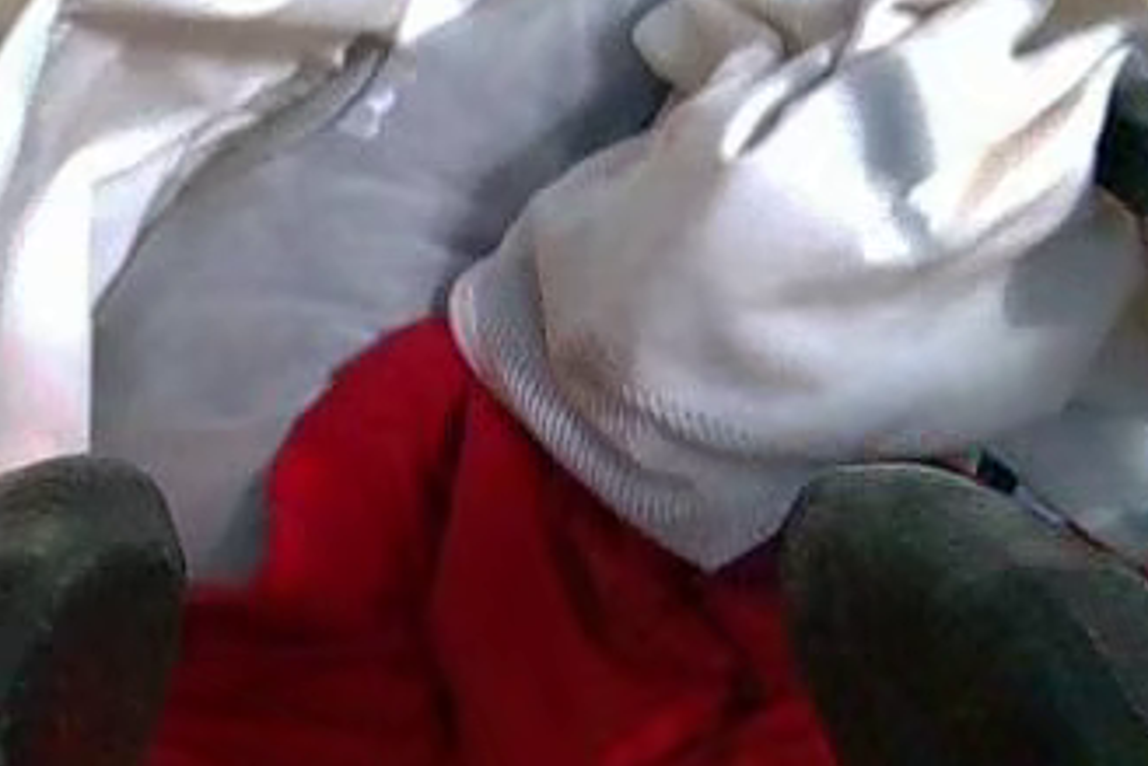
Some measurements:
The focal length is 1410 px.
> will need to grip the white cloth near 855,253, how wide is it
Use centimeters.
14.7 centimeters
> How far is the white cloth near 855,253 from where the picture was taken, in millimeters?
286 millimeters
